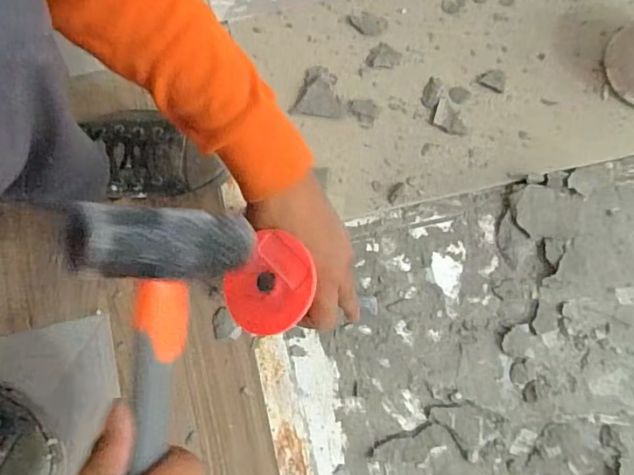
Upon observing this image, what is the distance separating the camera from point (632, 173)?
63.5 centimetres

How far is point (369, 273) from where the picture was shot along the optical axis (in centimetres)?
59.9

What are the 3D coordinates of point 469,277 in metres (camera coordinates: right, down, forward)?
(0.174, 0.045, 0.606)

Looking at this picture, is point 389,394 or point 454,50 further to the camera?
point 454,50

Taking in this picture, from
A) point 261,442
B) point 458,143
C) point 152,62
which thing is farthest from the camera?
point 458,143

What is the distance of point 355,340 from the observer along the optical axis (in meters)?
0.582

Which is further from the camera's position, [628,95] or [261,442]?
[628,95]

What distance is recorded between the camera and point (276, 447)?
55.8 centimetres

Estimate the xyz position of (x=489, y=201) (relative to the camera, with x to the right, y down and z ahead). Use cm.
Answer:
(20.1, -4.3, 62.1)

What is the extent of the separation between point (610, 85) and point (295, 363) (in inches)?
19.78

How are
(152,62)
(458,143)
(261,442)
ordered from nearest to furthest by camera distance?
(152,62)
(261,442)
(458,143)

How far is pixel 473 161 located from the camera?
611mm

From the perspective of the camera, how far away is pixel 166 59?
0.327 m

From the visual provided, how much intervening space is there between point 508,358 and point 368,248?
0.629ft

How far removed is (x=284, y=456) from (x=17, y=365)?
312 mm

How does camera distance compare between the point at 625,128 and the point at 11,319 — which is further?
the point at 625,128

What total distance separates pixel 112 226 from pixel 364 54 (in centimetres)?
48.0

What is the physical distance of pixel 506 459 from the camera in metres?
0.569

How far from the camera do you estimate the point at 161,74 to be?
33.6cm

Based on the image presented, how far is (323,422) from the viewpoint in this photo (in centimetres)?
56.4

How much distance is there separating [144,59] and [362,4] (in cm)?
40.5

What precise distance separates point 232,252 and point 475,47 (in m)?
0.493

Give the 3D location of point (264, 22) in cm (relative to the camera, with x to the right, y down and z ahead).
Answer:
(-6.8, -27.4, 63.8)
